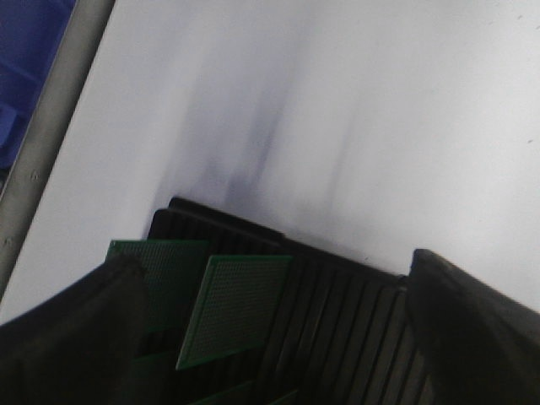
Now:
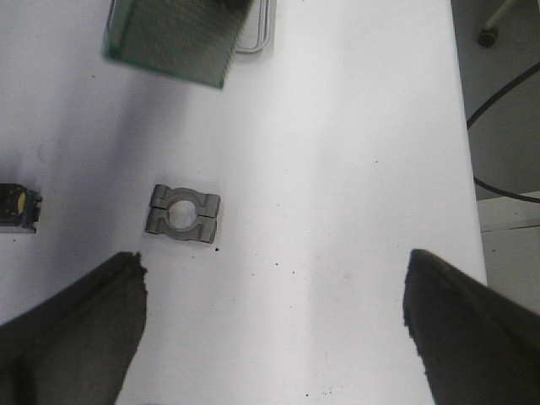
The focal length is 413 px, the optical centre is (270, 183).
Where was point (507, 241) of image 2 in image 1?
out of view
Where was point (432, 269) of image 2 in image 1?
on the gripper
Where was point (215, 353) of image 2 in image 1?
[441, 86]
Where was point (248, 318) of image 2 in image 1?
[483, 60]
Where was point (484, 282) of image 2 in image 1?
out of view
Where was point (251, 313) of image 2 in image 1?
[487, 56]
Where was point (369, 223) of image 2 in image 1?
out of view
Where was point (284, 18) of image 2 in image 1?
out of view
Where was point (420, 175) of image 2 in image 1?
out of view
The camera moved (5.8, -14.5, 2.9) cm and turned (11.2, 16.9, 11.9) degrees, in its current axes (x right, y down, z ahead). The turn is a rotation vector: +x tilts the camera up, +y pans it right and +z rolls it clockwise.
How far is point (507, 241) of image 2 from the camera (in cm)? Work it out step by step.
Match in image 1: out of view, so can't triangulate
Depth by eye ≈ 67.0 cm
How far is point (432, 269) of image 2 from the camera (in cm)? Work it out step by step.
Match in image 1: it moves with the camera, so can't triangulate
Depth by eye ≈ 9.6 cm
